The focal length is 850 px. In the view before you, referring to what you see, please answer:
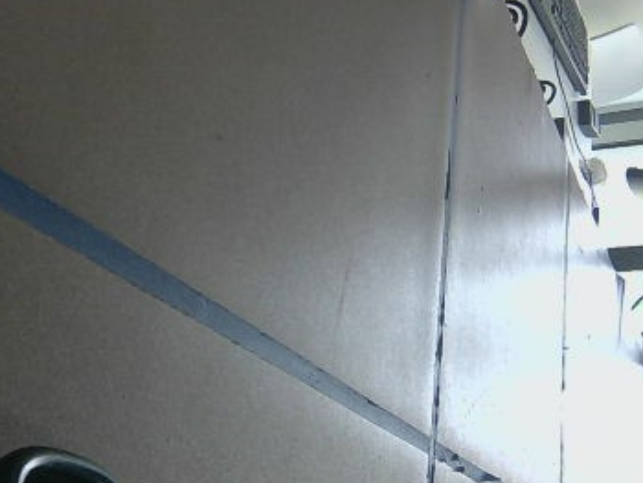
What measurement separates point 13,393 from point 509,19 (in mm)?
618

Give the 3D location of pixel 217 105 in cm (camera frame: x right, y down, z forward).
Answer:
(-3.9, -5.1, 31.8)

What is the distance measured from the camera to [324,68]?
40.5cm

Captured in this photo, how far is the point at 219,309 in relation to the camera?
1.018ft

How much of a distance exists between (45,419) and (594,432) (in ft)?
2.899

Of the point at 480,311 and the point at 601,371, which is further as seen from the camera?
the point at 601,371

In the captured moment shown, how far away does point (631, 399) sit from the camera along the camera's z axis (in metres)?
1.279

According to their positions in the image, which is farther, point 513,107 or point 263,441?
point 513,107

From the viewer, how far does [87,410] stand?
0.792 feet

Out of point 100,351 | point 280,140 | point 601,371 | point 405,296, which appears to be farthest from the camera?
point 601,371

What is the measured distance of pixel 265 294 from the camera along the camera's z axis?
341 millimetres

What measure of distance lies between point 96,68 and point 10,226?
6.2 centimetres

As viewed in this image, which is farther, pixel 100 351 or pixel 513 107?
pixel 513 107

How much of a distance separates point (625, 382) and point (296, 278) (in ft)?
3.224

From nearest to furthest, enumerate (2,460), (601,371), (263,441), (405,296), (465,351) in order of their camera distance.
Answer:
(2,460) → (263,441) → (405,296) → (465,351) → (601,371)

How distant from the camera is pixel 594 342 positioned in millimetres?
1036

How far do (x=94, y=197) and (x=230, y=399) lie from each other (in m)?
0.101

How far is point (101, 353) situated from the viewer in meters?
0.249

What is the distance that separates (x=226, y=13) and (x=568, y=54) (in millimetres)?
1315

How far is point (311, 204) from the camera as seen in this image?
384 mm

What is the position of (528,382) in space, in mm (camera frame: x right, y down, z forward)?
(172, 119, 734)

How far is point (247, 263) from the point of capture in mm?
331

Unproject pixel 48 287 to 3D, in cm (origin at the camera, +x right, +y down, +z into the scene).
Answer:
(-7.6, 1.3, 23.0)
